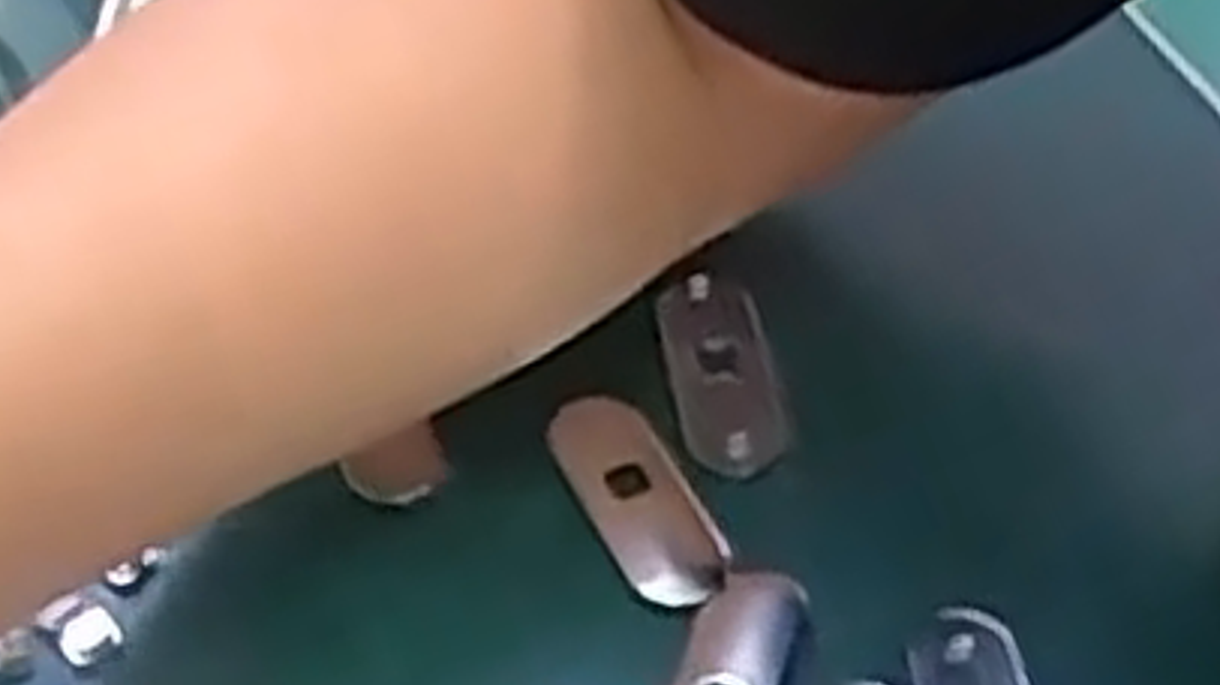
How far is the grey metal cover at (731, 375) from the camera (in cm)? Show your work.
Edge pixels: (697, 270), (747, 480)
Actual span ~ 4.3 cm
Apparent span = sqrt((747 - 697)**2 + (480 - 270)**2) = 216 px
Focal length ~ 2000 px
Depth = focal length * actual span / apparent span = 2000 * 4.3 / 216 = 39.8 cm
